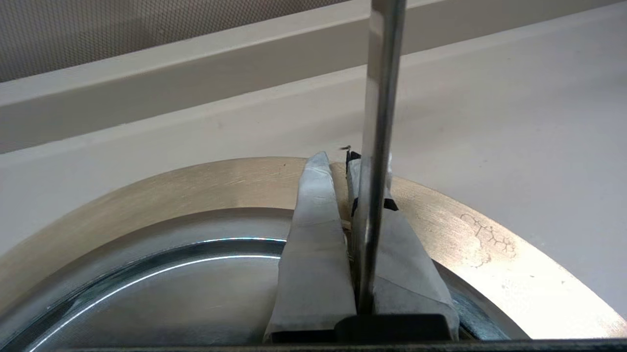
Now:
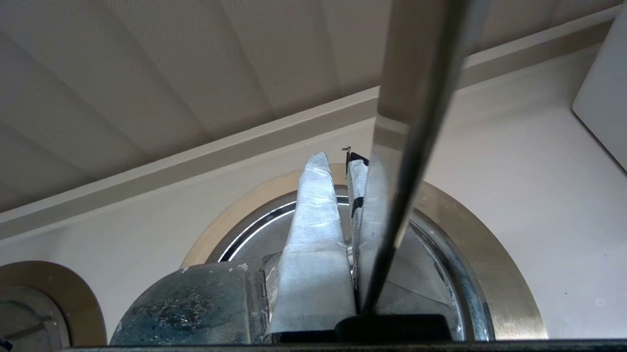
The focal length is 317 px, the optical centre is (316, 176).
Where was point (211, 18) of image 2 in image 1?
out of view
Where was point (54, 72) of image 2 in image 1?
out of view
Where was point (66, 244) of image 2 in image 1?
out of view
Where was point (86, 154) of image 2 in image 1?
out of view
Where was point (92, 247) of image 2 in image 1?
out of view
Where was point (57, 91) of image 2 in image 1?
out of view
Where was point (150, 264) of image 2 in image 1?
out of view
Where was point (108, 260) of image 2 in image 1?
out of view
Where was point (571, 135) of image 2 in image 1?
out of view
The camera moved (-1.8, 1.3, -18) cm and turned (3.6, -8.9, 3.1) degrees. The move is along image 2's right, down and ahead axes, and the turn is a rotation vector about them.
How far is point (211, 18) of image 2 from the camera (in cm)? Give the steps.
In image 1: out of view, so can't triangulate
Depth by eye ≈ 22.7 cm
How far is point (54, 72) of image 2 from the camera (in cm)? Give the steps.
In image 1: out of view, so can't triangulate
Depth by eye ≈ 23.2 cm
